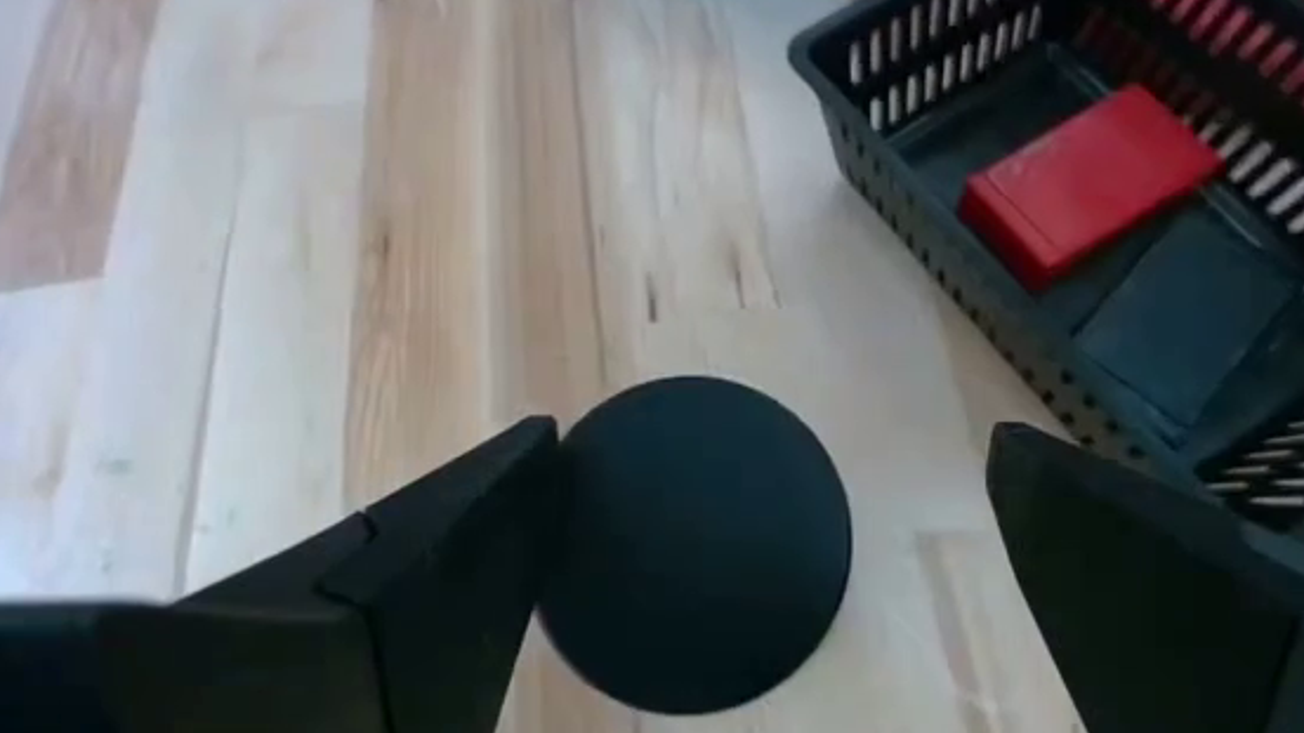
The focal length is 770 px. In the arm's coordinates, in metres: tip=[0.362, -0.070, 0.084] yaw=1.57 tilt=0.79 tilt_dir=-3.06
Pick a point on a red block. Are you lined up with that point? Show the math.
Red block: at (1109, 166)
Spot straight below the gripper: (778, 452)
Offset right in the image ≈ 0.097 m
Offset up in the image ≈ 0.100 m
Image right, in the arm's axes = (cos(yaw), sin(yaw)) = (cos(1.57), sin(1.57)) = (0.001, 1.000)
Image up, in the arm's axes = (-sin(yaw), cos(yaw)) = (-1.000, 0.001)
Move = offset right * image right + offset up * image up = 0.097 * (0.001, 1.000) + 0.100 * (-1.000, 0.001) = (-0.100, 0.097) m
New position = tip + move = (0.362, -0.070) + (-0.100, 0.097) = (0.262, 0.027) m
Distance to move = sqrt((-0.100)^2 + 0.097^2) = 0.139 m
Lined up (within 0.02 m)? 0.139 >= 0.02, so no
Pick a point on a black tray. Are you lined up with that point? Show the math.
Black tray: at (1234, 352)
Spot straight below the gripper: (778, 452)
Offset right in the image ≈ 0.117 m
Offset up in the image ≈ 0.044 m
Image right, in the arm's axes = (cos(yaw), sin(yaw)) = (cos(1.57), sin(1.57)) = (0.001, 1.000)
Image up, in the arm's axes = (-sin(yaw), cos(yaw)) = (-1.000, 0.001)
Move = offset right * image right + offset up * image up = 0.117 * (0.001, 1.000) + 0.044 * (-1.000, 0.001) = (-0.044, 0.117) m
New position = tip + move = (0.362, -0.070) + (-0.044, 0.117) = (0.318, 0.047) m
Distance to move = sqrt((-0.044)^2 + 0.117^2) = 0.125 m
Lined up (within 0.02 m)? 0.125 >= 0.02, so no
